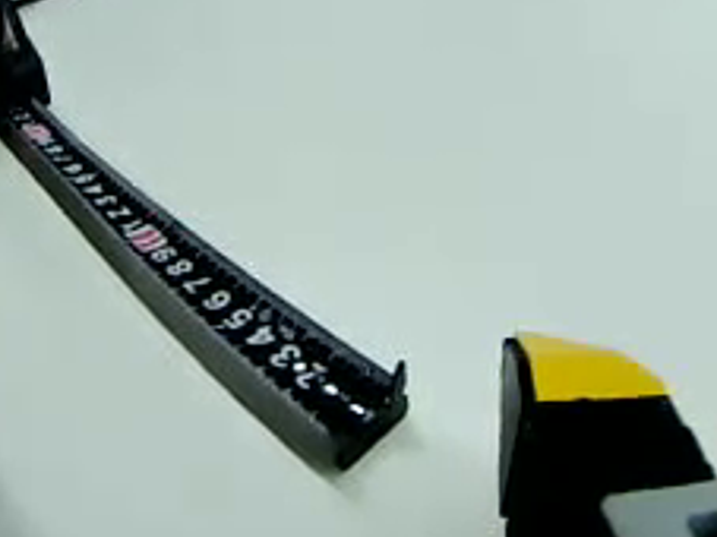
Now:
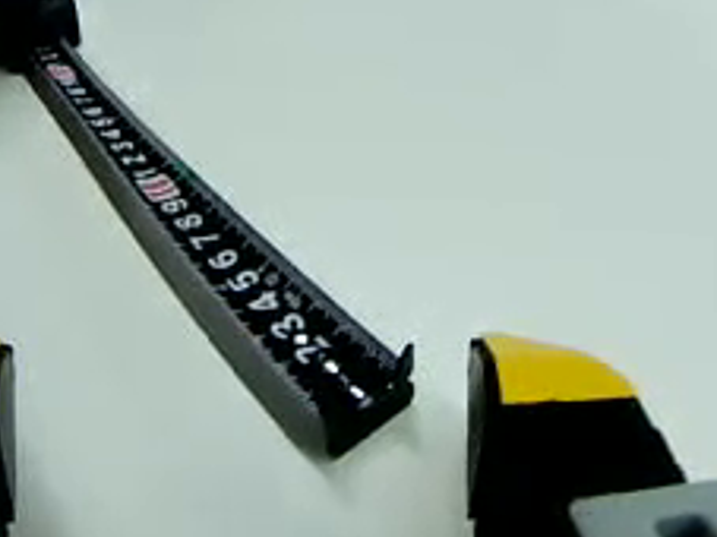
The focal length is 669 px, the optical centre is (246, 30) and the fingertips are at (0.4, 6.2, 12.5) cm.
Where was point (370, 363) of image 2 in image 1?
[366, 382]
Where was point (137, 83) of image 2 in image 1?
[111, 138]
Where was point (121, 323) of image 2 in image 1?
[124, 367]
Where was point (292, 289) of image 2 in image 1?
[285, 322]
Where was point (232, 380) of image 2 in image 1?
[235, 409]
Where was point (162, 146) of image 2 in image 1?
[145, 198]
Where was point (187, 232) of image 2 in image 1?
[179, 277]
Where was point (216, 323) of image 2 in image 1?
[217, 359]
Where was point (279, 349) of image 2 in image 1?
[280, 377]
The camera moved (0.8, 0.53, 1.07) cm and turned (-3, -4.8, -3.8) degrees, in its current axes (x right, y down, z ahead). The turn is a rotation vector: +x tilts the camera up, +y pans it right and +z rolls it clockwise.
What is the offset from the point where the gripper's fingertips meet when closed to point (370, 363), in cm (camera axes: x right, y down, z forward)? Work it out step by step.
Same point in image 1: (366, 382)
Lens distortion: noticeable, but triangulation still works here
With the camera's turn undone = (366, 382) rotated by (3, 4.8, 3.8) degrees = (398, 353)
Disparity in x = 398 − 370 = 28 px
Pixels from centre = 398 − 246 = 152 px
Depth = (focal length × move right − pixels from centre × move ahead) ÷ disparity = (669 × 0.8 − 152 × 1.07) ÷ 28 = (535.2 − 162.64) ÷ 28 = 372.56 ÷ 28 = 13.3 cm
Right of the camera ≈ 2.7 cm
Down from the camera ≈ 7.4 cm
From the fingertips = (right, down, depth) − fingertips = (2.7, 7.4, 13.3) − (0.4, 6.2, 12.5) = (2.3, 1.2, 0.8) cm
If I closed now, would that point be between the fingertips? maybe
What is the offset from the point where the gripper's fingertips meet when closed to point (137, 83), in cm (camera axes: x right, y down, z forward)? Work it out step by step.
Same point in image 1: (111, 138)
Lens distortion: too large to triangulate
Depth by eye ≈ 27.8 cm
Right of the camera = (x − centre x) × depth ÷ focal length = (137 − 246) × 27.8 ÷ 669 = -4.5 cm
Down from the camera = (y − centre y) × depth ÷ focal length = (83 − 30) × 27.8 ÷ 669 = 2.2 cm
From the fingertips = (right, down, depth) − fingertips = (-4.5, 2.2, 27.8) − (0.4, 6.2, 12.5) = (-4.9, -4.0, 15.3) cm
If I closed now, would that point be between the fingertips? no
